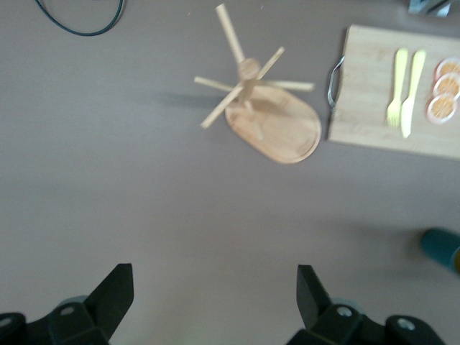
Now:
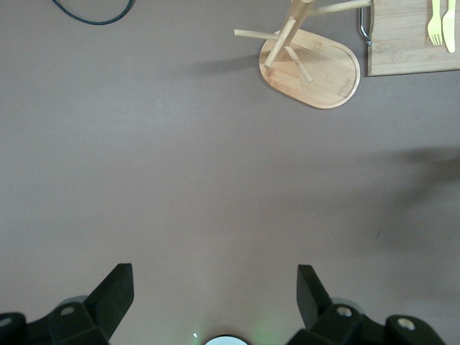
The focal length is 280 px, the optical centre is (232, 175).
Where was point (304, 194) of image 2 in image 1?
[246, 239]
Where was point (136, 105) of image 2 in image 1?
[100, 119]
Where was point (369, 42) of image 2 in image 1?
[333, 109]
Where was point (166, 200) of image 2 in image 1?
[111, 217]
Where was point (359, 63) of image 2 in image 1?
[321, 126]
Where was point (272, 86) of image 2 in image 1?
[234, 130]
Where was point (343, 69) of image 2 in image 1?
[305, 129]
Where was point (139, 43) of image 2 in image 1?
[115, 61]
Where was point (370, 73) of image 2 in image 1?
[329, 138]
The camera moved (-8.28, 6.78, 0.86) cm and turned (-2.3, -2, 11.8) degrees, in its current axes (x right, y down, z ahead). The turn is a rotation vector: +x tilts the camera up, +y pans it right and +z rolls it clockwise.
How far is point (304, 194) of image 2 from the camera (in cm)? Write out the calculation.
Match in image 1: (246, 239)
Lens distortion: small
Corrected for the turn = (246, 239) rotated by (2.3, 2, -11.8) degrees = (267, 222)
Disparity in x = 267 - 304 = -37 px
Pixels from centre = 267 - 232 = 35 px
Depth = (focal length · move right - pixels from centre · move ahead) / disparity = (280 · (-8.28) - 35 · 0.86) / (-37) = (-2318.4 - 30.1) / (-37) = -2348.5 / (-37) = 63.5 cm
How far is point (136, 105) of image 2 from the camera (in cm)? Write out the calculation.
Match in image 1: (100, 119)
Lens distortion: small
Corrected for the turn = (100, 119) rotated by (2.3, 2, -11.8) degrees = (101, 135)
Disparity in x = 101 - 136 = -35 px
Pixels from centre = 101 - 232 = -131 px
Depth = (focal length · move right - pixels from centre · move ahead) / disparity = (280 · (-8.28) - (-131) · 0.86) / (-35) = (-2318.4 - (-112.66)) / (-35) = -2205.74 / (-35) = 63.0 cm
